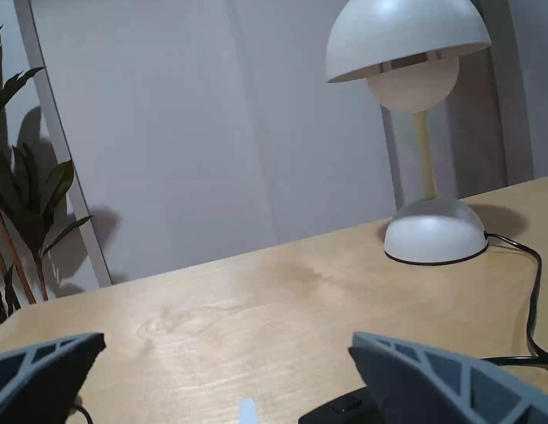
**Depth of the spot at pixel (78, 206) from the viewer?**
It's about 143.9 centimetres away.

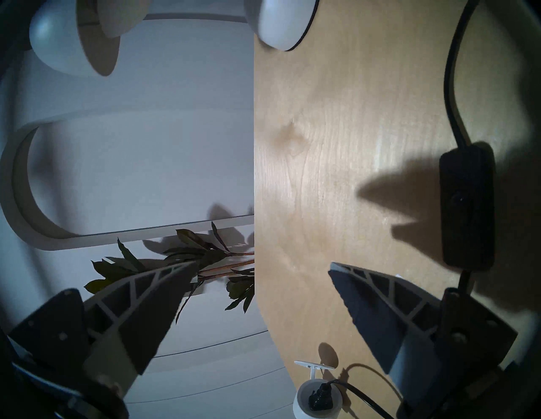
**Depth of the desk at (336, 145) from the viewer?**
It's about 18.8 centimetres away.

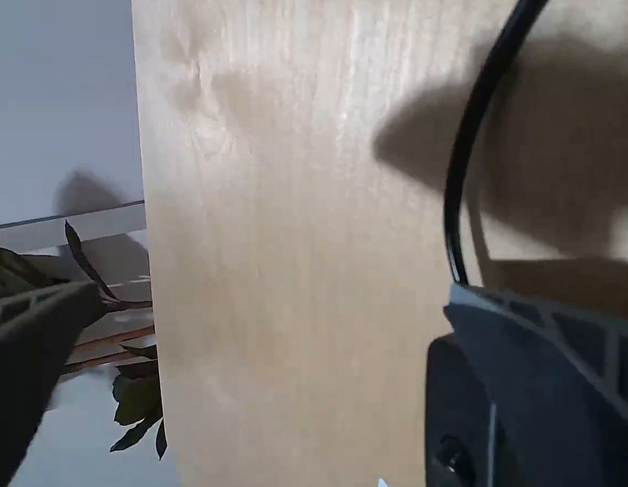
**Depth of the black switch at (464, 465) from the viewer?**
It's about 12.4 centimetres away.

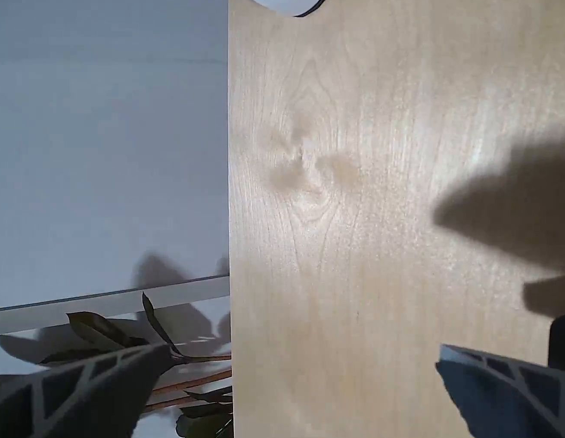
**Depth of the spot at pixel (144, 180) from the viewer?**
It's about 147.1 centimetres away.

